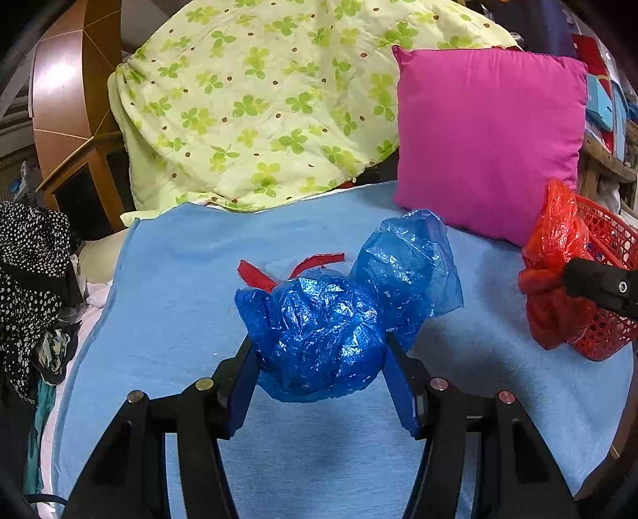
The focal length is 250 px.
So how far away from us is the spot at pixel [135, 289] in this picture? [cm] about 42.6 centimeters
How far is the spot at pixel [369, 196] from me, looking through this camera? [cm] about 60.9 centimeters
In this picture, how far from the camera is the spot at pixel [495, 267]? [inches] about 12.1 inches
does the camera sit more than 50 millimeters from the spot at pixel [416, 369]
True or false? true
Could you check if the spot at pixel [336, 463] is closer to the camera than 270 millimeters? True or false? true
